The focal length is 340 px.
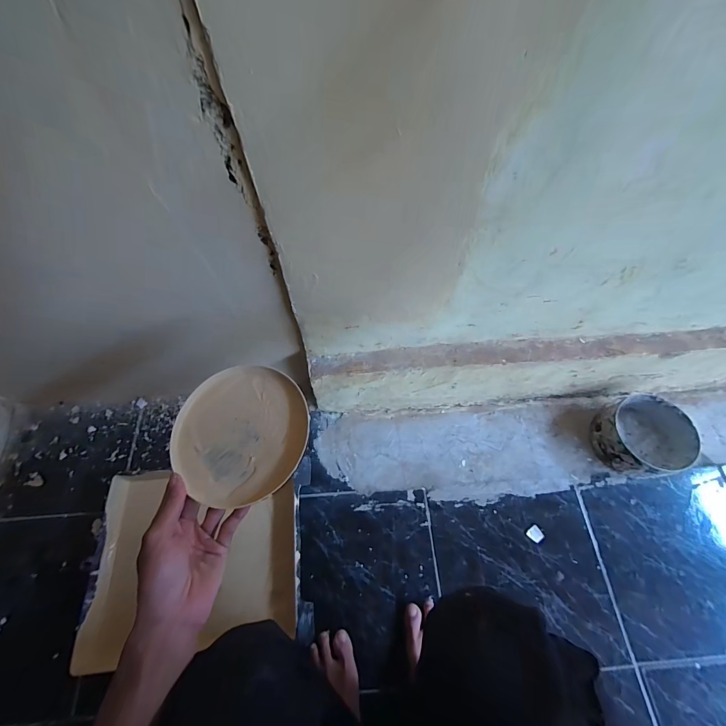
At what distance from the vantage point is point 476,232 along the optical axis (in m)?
0.388

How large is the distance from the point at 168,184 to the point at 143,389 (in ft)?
1.901

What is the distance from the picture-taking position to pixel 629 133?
0.983ft

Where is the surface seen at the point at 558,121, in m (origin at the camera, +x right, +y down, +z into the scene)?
(0.164, -0.202, 0.286)

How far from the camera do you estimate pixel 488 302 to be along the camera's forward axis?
515 millimetres

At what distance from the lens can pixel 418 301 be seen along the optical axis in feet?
1.632

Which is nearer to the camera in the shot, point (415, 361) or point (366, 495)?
point (415, 361)

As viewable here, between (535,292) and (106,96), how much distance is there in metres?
0.520

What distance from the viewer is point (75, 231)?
34.58 inches

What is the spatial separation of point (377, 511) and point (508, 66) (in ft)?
2.145

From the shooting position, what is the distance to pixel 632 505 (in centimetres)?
65.8

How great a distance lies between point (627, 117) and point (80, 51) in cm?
42.4

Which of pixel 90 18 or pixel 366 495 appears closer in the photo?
pixel 90 18

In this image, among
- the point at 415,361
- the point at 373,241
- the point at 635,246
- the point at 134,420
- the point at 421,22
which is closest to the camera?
the point at 421,22

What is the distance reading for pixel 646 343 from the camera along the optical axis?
614mm

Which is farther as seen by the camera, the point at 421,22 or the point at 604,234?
the point at 604,234

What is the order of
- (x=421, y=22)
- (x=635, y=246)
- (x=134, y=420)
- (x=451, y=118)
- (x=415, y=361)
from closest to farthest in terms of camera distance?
(x=421, y=22)
(x=451, y=118)
(x=635, y=246)
(x=415, y=361)
(x=134, y=420)

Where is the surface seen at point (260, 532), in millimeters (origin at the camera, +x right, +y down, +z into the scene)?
(-177, 294, 591)

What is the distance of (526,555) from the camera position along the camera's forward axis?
2.038ft

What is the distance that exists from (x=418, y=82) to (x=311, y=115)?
83 mm

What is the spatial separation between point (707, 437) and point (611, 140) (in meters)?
0.736

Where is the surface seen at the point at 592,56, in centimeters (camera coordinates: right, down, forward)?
(16.7, -22.3, 24.9)

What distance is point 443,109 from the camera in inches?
10.58
